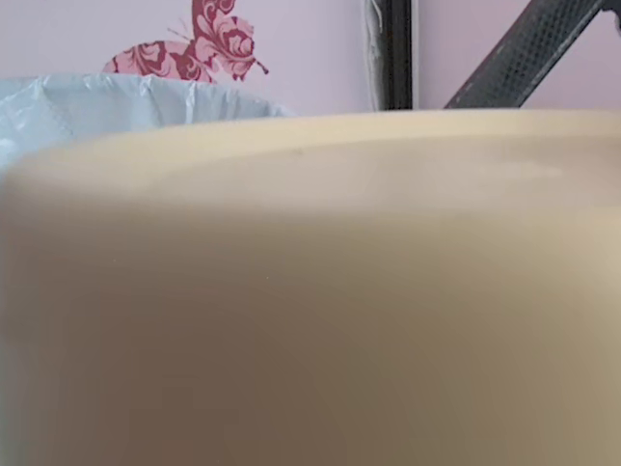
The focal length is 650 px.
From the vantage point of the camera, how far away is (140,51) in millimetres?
719

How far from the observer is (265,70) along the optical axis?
82.6cm

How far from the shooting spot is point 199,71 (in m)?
0.77

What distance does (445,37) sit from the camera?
86.5 centimetres

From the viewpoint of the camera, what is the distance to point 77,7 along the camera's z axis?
26.25 inches

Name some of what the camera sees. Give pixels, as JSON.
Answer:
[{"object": "lid", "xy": [517, 351]}]
